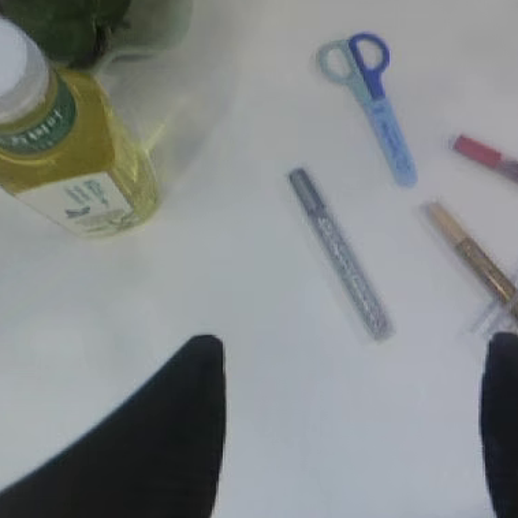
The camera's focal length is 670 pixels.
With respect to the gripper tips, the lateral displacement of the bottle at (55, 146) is 135mm to the left.
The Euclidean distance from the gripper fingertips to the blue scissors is 390mm.
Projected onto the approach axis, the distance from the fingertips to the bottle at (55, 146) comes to 196mm.
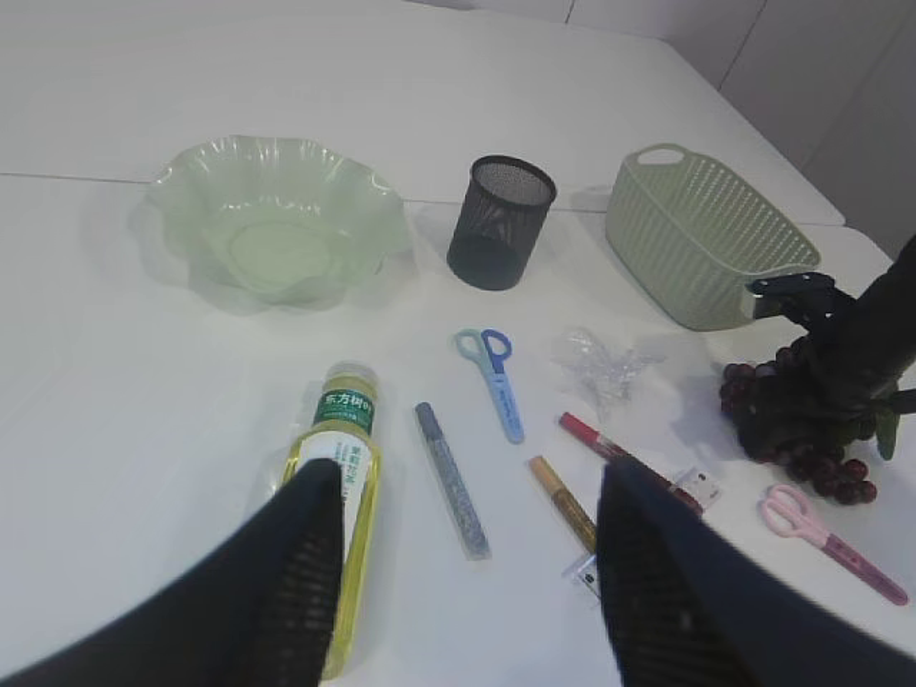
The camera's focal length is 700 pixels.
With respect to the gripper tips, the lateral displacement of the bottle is 81mm to the left.
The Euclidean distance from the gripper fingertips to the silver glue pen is 396mm.
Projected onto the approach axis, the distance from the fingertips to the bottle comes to 290mm.
